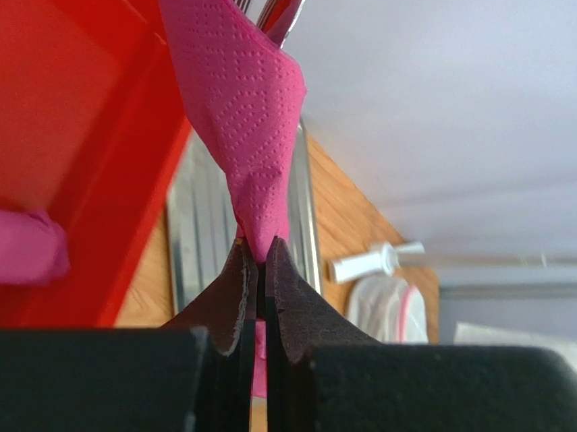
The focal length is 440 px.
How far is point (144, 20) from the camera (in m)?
0.43
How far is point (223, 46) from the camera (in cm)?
10.5
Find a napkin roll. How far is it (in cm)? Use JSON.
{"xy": [242, 99], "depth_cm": 10.8}
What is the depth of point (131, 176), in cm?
34.2
